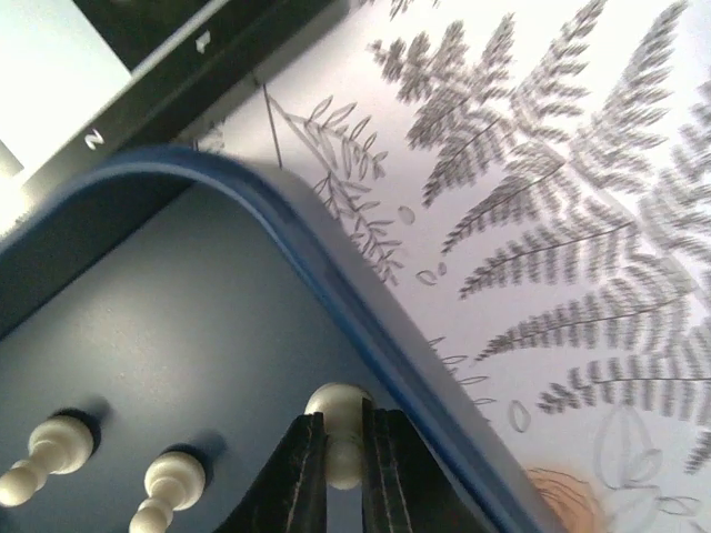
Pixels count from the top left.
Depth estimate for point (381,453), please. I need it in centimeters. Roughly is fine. 8 cm
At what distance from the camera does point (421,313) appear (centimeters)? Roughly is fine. 12 cm
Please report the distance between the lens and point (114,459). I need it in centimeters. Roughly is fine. 13 cm
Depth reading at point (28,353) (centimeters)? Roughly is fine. 12 cm
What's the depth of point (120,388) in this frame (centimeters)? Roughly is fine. 12 cm
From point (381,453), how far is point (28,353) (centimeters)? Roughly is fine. 10 cm
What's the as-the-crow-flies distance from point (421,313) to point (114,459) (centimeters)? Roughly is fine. 9 cm
